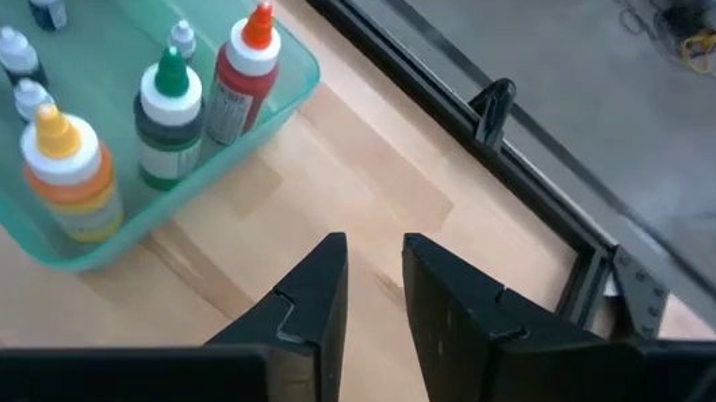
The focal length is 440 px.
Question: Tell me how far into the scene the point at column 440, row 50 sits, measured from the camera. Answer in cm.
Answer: 175.7 centimeters

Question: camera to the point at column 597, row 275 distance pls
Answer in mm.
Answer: 373 millimeters

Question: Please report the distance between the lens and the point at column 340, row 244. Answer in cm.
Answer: 9.9 centimeters

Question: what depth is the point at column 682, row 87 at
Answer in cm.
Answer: 240.2 centimeters

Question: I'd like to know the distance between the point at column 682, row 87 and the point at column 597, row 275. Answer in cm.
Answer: 265.2 centimeters

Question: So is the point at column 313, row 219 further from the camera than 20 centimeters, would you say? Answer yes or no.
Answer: yes

